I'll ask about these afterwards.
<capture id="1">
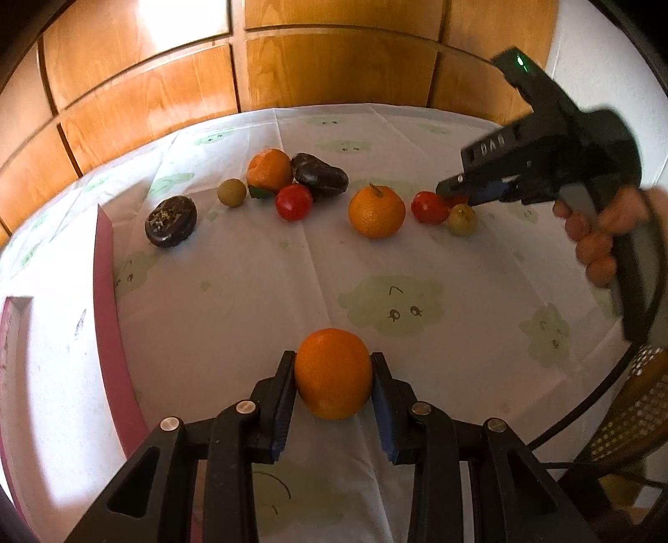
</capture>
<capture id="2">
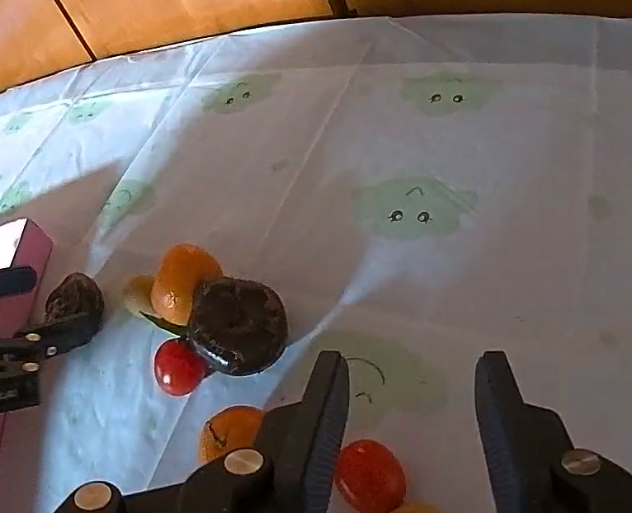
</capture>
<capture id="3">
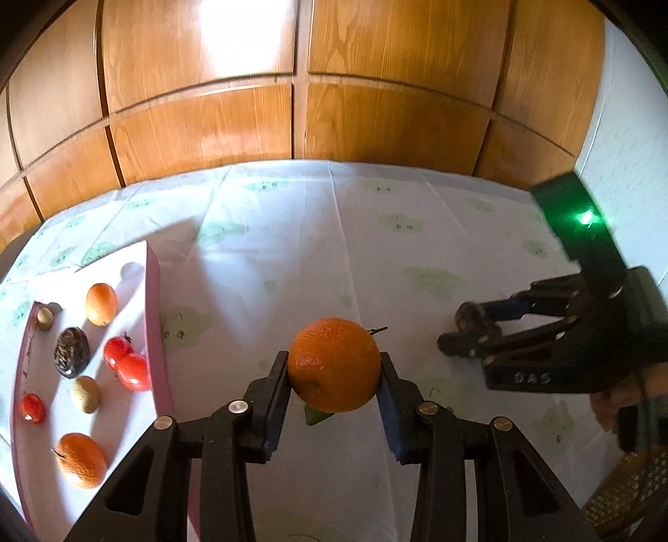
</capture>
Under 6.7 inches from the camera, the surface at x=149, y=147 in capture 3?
No
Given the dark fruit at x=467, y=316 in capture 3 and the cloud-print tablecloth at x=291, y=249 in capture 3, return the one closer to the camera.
The dark fruit
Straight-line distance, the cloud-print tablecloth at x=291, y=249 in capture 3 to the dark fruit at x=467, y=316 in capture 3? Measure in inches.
6.6 inches
